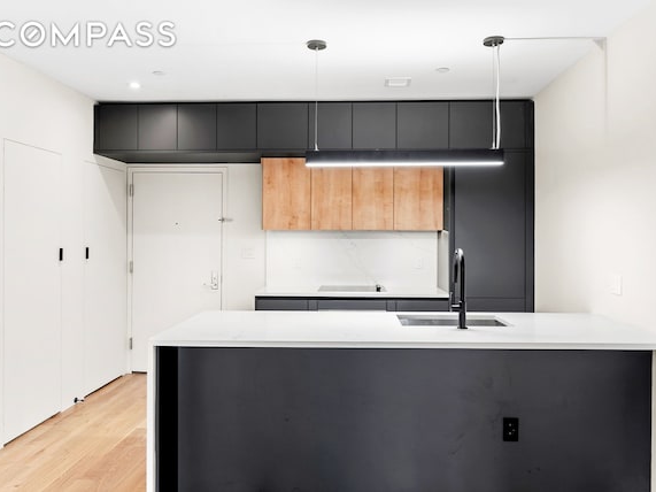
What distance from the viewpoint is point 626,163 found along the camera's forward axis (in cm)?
277

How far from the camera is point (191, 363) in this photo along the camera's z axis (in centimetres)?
265

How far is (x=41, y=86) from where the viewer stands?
3850 millimetres

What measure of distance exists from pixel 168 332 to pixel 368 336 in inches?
37.7

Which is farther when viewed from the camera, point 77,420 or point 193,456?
point 77,420

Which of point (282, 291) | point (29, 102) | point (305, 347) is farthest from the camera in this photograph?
point (282, 291)

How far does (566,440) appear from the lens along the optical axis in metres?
2.57

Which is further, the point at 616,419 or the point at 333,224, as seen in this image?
the point at 333,224

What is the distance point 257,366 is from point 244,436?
0.35 m

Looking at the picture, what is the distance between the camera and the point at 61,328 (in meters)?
4.09

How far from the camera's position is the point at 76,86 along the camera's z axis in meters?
4.13

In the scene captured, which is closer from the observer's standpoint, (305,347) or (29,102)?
(305,347)

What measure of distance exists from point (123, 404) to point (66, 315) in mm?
848

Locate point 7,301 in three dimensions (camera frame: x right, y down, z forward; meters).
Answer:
(-2.09, 0.36, 3.47)

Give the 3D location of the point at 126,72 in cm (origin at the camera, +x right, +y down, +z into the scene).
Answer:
(-142, -122, 375)

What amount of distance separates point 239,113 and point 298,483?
2.99 m

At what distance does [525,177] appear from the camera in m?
4.34

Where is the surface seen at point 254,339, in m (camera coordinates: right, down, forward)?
(-0.33, 0.42, 2.36)

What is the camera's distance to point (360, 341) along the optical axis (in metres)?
2.34

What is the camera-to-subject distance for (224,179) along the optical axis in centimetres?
511

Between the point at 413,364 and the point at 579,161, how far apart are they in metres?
1.84

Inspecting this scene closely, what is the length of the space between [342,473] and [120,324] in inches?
126

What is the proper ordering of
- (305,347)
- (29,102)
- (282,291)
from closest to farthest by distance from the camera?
1. (305,347)
2. (29,102)
3. (282,291)
